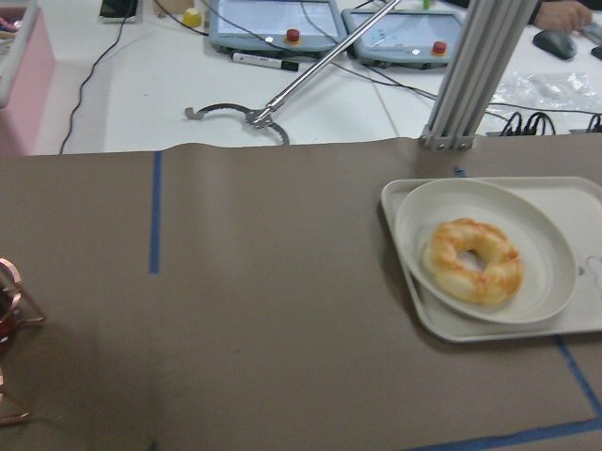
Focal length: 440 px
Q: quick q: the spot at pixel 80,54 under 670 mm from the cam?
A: nope
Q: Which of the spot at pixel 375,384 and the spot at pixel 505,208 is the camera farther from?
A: The more distant is the spot at pixel 505,208.
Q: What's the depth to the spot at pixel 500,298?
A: Roughly 440 mm from the viewpoint.
